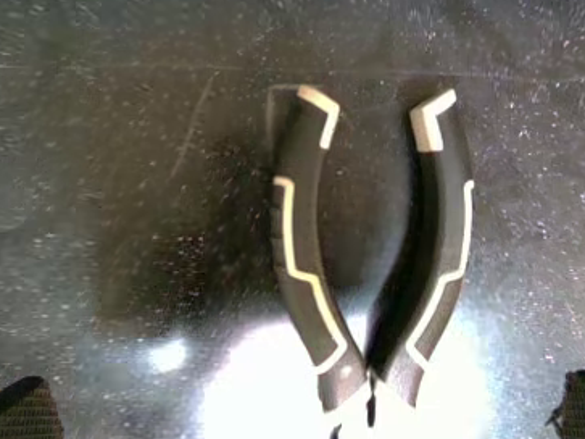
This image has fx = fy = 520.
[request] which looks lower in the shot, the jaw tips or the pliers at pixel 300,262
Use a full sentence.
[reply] The jaw tips are lower in the shot.
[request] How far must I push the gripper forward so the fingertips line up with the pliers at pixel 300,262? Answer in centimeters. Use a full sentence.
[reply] Moving straight along its axis, the tool tip reaches the level of the pliers at pixel 300,262 after 5.4 centimeters.
